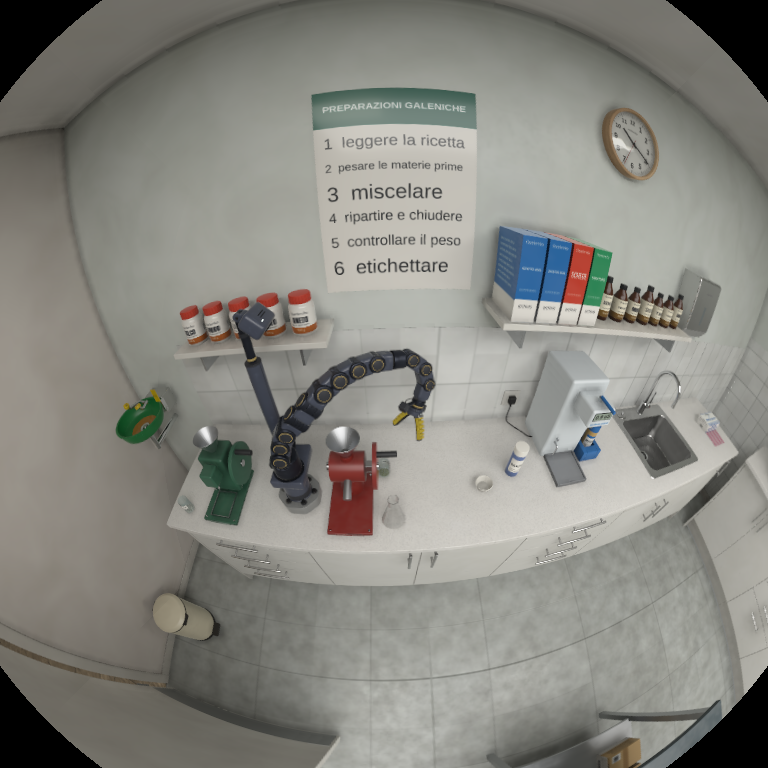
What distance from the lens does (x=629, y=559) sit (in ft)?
4.199

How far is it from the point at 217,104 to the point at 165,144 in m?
0.244

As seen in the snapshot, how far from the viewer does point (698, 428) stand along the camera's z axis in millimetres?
1072

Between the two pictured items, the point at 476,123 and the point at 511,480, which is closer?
the point at 476,123

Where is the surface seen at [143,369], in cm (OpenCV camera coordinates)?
(-125.6, -7.6, 113.0)

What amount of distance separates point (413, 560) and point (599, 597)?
148.7cm

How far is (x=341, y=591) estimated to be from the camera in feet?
4.696

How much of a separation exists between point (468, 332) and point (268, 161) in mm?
936

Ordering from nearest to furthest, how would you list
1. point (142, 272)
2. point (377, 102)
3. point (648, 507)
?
point (377, 102) < point (142, 272) < point (648, 507)

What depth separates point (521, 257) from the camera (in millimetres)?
680

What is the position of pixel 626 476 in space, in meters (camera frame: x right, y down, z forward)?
(1.133, 0.432, 0.955)

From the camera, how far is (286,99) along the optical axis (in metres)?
0.532

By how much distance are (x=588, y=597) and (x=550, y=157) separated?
236.3 centimetres

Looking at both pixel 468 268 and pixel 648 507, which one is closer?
pixel 468 268

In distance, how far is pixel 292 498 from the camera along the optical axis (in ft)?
3.121

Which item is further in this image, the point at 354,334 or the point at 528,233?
the point at 354,334

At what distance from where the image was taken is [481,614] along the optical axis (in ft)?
4.115

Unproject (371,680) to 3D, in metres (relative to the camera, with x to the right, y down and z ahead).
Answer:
(-0.068, 1.621, 0.967)

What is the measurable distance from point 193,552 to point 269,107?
2508 millimetres

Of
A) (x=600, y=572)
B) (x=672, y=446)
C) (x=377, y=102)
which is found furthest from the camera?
(x=600, y=572)

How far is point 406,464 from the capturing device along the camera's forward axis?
1146mm

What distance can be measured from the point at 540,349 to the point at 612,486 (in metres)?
0.712

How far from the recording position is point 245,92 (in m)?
0.490
